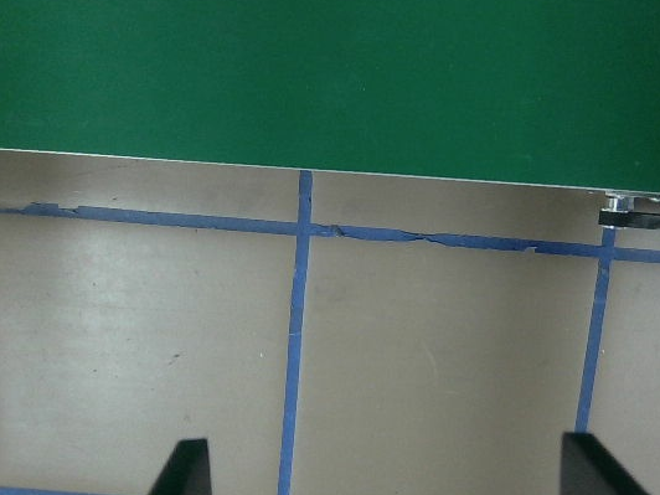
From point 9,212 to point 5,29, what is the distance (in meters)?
0.15

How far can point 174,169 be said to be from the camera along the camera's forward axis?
1.461ft

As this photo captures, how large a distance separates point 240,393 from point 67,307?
0.15 m

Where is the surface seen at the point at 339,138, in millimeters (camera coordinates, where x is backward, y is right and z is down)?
(-368, 6, -70)

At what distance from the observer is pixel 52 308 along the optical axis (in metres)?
0.46

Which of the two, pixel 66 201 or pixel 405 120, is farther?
pixel 66 201

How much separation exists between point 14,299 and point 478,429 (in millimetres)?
388

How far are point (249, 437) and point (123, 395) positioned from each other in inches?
4.27

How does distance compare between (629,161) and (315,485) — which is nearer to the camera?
(629,161)

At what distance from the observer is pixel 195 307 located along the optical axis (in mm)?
462

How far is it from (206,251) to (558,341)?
0.951ft

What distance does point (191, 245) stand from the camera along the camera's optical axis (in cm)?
45.4

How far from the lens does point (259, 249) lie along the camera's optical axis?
45.4 cm

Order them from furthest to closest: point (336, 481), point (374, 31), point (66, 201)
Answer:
point (336, 481) > point (66, 201) > point (374, 31)

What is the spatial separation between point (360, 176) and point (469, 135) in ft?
0.34

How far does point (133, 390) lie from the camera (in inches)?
18.61

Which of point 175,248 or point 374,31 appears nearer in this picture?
point 374,31

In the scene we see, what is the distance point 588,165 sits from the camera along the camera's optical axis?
368mm

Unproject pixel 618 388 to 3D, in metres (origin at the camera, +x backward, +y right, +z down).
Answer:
(-0.466, 0.234, 0.115)

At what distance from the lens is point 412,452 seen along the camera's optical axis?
0.48 metres

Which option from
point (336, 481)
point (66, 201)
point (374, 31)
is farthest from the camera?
point (336, 481)

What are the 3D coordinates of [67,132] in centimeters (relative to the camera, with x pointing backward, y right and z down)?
(-37.2, -16.8, -7.4)

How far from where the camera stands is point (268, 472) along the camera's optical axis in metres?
0.48
